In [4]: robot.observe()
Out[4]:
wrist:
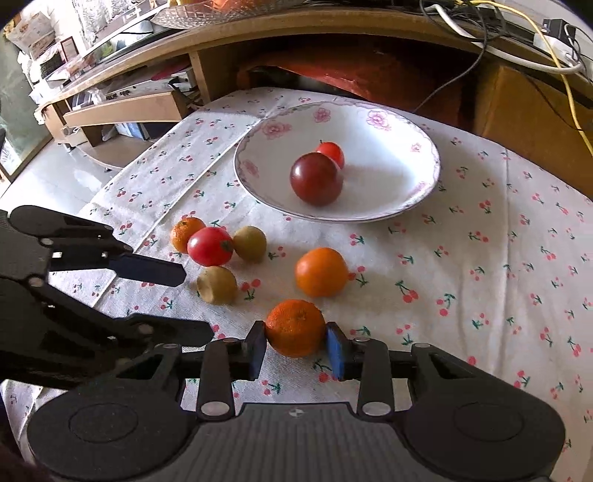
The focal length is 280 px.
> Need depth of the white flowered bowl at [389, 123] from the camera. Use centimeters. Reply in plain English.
I'd estimate 25.4 cm.
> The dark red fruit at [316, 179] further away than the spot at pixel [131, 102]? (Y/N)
N
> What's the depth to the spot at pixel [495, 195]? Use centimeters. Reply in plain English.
Estimated at 21.4 cm.
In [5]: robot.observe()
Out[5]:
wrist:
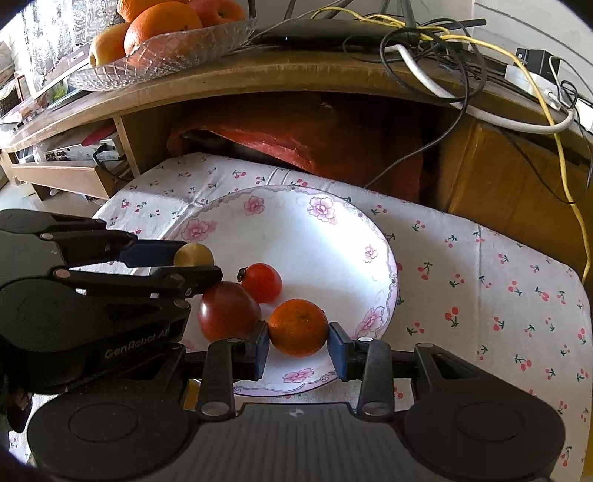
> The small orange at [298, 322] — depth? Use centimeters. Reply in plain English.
I'd say 13.8 cm.
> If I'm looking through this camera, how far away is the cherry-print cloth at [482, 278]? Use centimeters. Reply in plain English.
The cherry-print cloth at [482, 278] sits about 20.5 cm away.
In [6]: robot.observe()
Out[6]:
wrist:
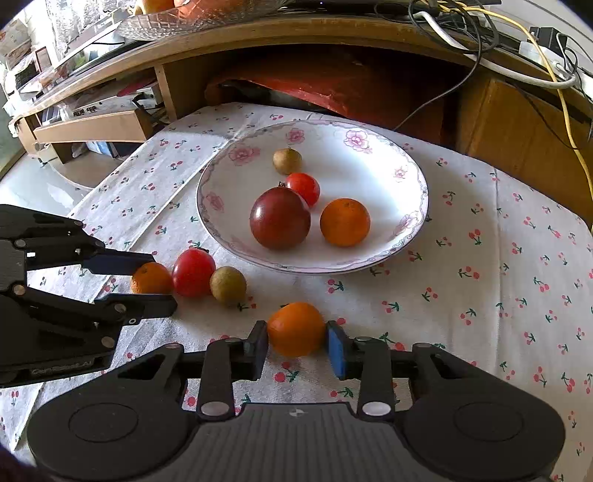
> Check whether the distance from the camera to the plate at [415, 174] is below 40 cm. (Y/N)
Y
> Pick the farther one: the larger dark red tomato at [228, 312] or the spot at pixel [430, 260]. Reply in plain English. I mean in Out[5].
The spot at pixel [430, 260], it's more distant.
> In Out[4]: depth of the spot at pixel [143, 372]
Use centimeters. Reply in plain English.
Approximately 7.2 cm.
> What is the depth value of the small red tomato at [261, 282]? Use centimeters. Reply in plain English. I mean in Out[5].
I'd say 18.9 cm.
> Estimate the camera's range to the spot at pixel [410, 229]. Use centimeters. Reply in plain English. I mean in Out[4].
The depth is 20.8 cm.
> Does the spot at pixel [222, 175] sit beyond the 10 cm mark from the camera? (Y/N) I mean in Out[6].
Y
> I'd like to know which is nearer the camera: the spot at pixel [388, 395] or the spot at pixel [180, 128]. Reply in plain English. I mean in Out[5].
Going with the spot at pixel [388, 395].
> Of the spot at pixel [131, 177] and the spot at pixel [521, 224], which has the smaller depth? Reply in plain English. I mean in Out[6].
Closer: the spot at pixel [521, 224]
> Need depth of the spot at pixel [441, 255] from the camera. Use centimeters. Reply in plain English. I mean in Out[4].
Looks like 19.0 cm.
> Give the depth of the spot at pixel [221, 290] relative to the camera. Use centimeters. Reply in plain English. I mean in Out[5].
The camera is 16.1 cm from the spot at pixel [221, 290].
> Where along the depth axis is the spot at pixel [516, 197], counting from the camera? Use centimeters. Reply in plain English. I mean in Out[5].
Maybe 19.8 cm.
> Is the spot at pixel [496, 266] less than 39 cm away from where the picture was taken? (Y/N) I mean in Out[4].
Y
